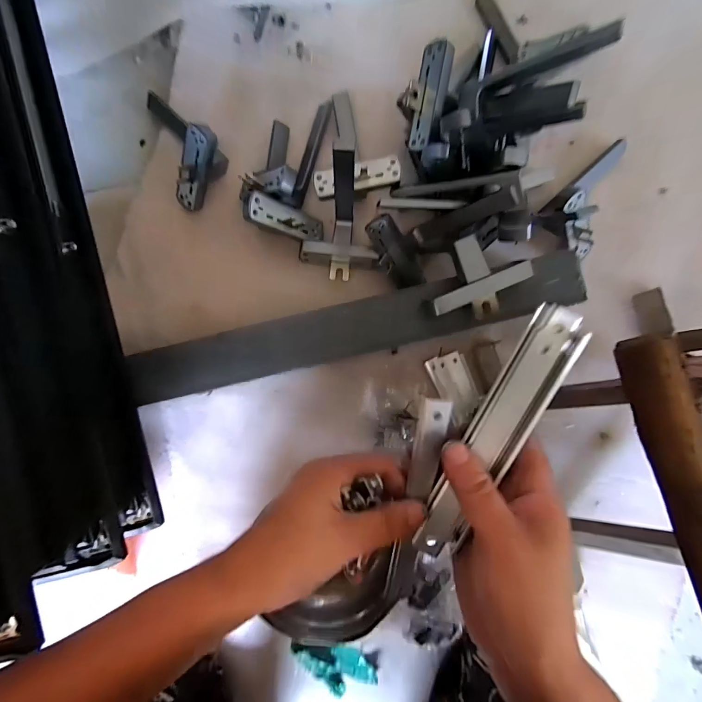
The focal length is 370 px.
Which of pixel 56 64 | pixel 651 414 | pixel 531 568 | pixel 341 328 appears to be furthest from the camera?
pixel 56 64

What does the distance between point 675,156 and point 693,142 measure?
0.071ft

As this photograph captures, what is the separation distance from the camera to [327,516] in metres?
0.222

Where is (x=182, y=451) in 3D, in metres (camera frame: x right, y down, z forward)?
(-0.213, 0.128, 0.467)

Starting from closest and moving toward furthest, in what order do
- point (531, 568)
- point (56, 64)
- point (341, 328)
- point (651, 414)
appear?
point (531, 568), point (651, 414), point (341, 328), point (56, 64)

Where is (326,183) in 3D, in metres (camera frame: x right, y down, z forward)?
(-0.027, -0.189, 0.414)

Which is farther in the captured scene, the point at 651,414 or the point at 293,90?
the point at 293,90

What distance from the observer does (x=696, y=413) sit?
0.664 feet

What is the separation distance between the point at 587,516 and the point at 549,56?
20.28 inches

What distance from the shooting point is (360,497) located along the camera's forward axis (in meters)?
0.231

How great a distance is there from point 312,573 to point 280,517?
3.5 cm

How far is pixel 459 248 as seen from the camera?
1.102 ft

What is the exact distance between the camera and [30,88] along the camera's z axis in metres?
0.360

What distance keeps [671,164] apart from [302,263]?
0.475 m

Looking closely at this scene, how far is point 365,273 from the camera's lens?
455 millimetres

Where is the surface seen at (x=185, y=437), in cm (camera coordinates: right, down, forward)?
(-21.0, 11.0, 47.0)

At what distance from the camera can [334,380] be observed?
1.544ft

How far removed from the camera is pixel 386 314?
0.365 meters

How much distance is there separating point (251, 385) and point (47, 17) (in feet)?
1.646

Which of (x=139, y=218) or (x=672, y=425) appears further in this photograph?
(x=139, y=218)

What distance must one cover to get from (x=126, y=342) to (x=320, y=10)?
481mm

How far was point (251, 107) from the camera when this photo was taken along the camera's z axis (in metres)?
0.468
